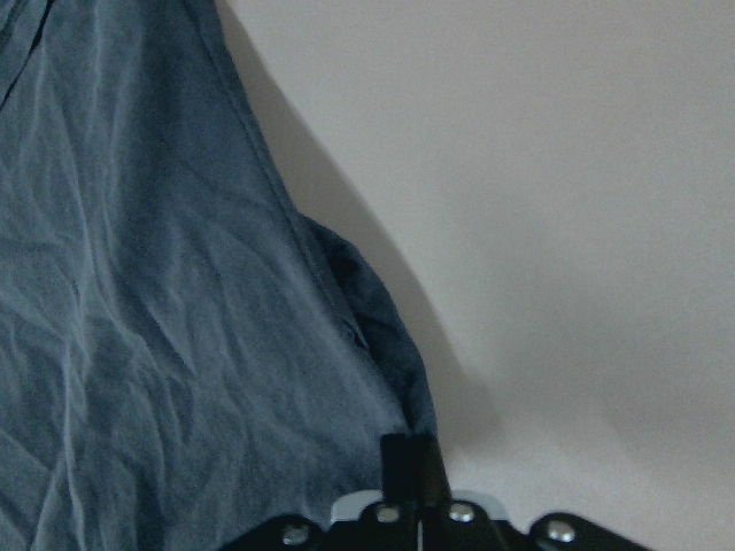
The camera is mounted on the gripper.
- is the fabric near (173, 287) further away than 10 cm from cam
= yes
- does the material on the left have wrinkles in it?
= yes, it has creases running through it.
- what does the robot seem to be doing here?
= handling or folding a cloth
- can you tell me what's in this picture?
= a wrinkled blue-grey cloth lies on a plain pale surface, with a black gripper at the bottom right by its edge.
